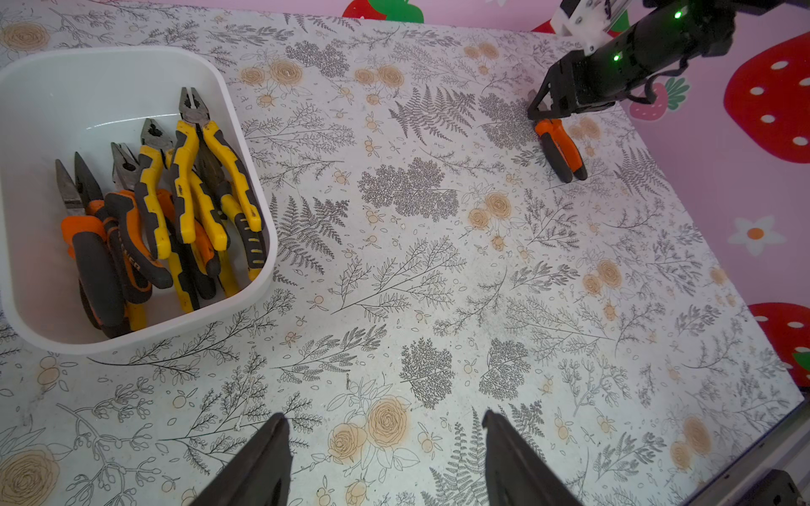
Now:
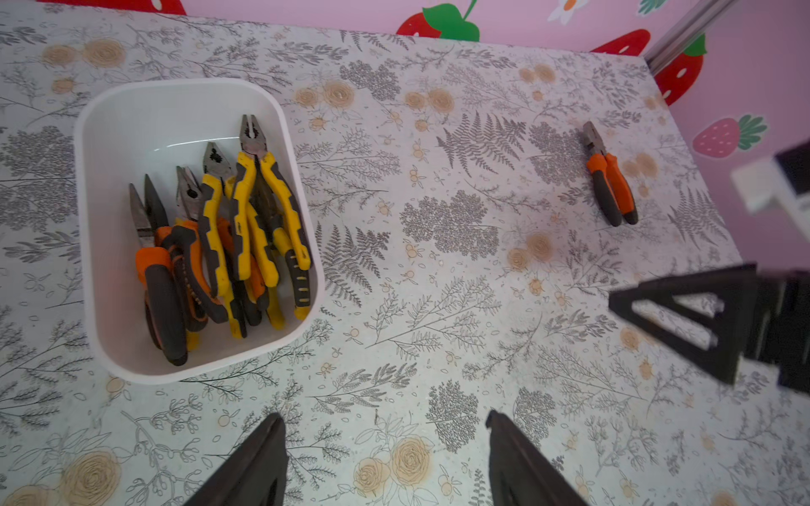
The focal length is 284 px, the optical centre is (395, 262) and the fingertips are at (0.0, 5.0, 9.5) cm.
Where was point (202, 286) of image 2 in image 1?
[140, 250]
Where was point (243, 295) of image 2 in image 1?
[192, 265]
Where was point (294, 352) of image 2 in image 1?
[254, 324]
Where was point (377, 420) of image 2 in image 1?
[349, 384]
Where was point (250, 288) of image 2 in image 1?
[199, 256]
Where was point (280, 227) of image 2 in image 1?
[228, 193]
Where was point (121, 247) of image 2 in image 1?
[48, 226]
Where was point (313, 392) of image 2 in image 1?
[278, 363]
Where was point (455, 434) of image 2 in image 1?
[431, 390]
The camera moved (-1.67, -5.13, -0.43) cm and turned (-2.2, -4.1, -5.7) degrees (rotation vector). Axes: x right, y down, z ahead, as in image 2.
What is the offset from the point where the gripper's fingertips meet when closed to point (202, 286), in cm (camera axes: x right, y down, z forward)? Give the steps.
Match in image 1: (140, 250)
Lens distortion: small
With the camera's turn undone = (140, 250) rotated by (2.2, 4.1, 5.7) degrees = (176, 217)
Shift in y = 217 − 286 = -69 px
Pixels from centre = 217 − 262 = -45 px
Depth = (focal length × move down − pixels from centre × move ahead) / shift = (284 × (-5.13) − (-45) × (-0.43)) / (-69) = (-1456.92 − 19.35) / (-69) = -1476.27 / (-69) = 21.4 cm
Right of the camera = (x − centre x) × depth / focal length = (202 − 395) × 21.4 / 284 = -14.5 cm
Down from the camera = (y − centre y) × depth / focal length = (286 − 262) × 21.4 / 284 = 1.8 cm
From the fingertips = (right, down, depth) − fingertips = (-14.5, 1.8, 21.4) − (0.0, 5.0, 9.5) = (-14.5, -3.2, 11.9) cm
Between the fingers? no
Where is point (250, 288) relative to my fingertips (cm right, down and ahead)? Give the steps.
Match in image 1: (199, 256)
Lens distortion: small
With the camera's turn undone = (199, 256) rotated by (2.2, 4.1, 5.7) degrees = (229, 228)
Shift in y = 228 − 288 = -60 px
Pixels from centre = 228 − 262 = -34 px
Depth = (focal length × move down − pixels from centre × move ahead) / shift = (284 × (-5.13) − (-34) × (-0.43)) / (-60) = (-1456.92 − 14.62) / (-60) = -1471.54 / (-60) = 24.5 cm
Right of the camera = (x − centre x) × depth / focal length = (250 − 395) × 24.5 / 284 = -12.5 cm
Down from the camera = (y − centre y) × depth / focal length = (288 − 262) × 24.5 / 284 = 2.2 cm
From the fingertips = (right, down, depth) − fingertips = (-12.5, 2.2, 24.5) − (0.0, 5.0, 9.5) = (-12.5, -2.8, 15.0) cm
Between the fingers? no
